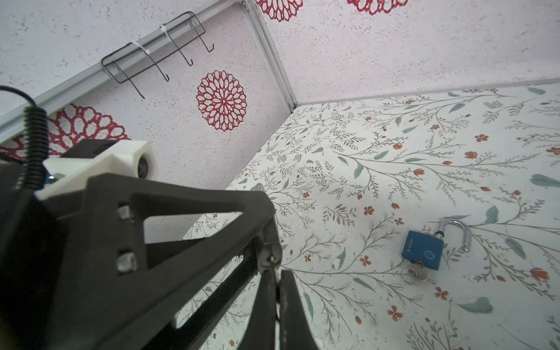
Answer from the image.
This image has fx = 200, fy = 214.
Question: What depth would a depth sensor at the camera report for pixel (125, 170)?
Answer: approximately 13cm

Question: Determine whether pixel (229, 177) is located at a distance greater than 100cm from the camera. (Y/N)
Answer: N

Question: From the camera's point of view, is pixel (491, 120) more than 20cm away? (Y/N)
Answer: Y

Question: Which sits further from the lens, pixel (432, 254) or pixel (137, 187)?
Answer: pixel (432, 254)

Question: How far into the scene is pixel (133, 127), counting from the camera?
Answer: approximately 48cm

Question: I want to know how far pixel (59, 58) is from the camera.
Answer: approximately 38cm

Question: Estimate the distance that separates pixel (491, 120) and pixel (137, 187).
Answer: approximately 50cm

